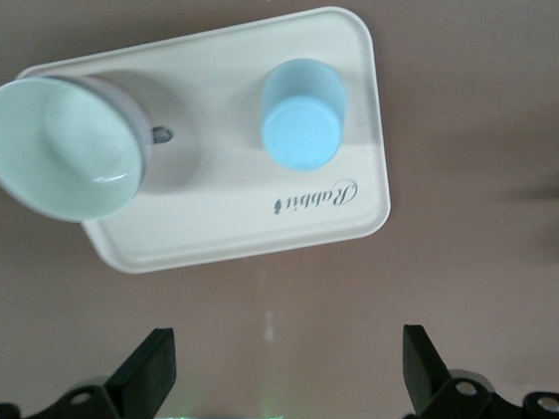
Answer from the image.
the larger cup at (69,149) sideways correction: 0.209 metres to the left
fingertips to the light blue cup at (303,126): 0.140 metres
the larger cup at (69,149) camera range: 0.341 metres
wrist image vertical delta from the gripper axis to the larger cup at (69,149): 0.080 metres up
